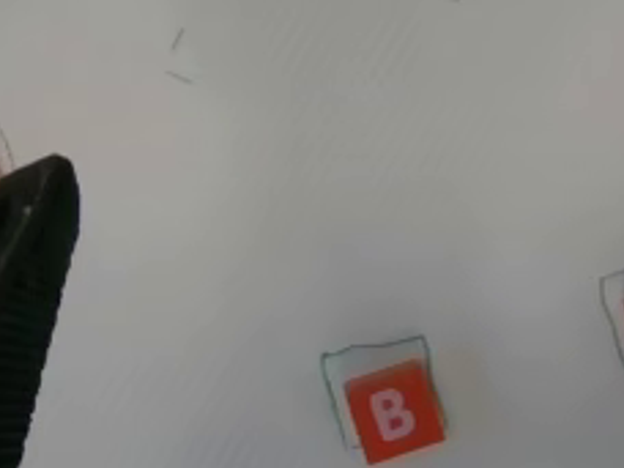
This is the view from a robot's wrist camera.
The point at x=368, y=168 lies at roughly 13 in from the camera.
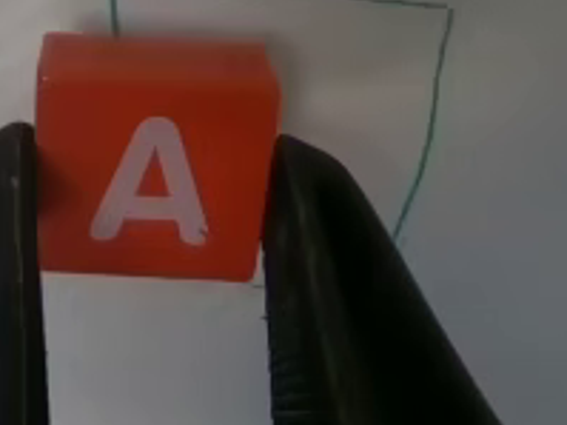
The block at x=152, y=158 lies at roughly 5 in from the camera.
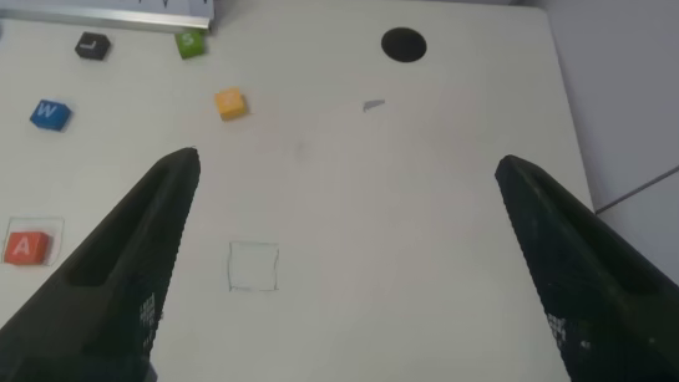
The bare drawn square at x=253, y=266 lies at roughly 16 in from the camera.
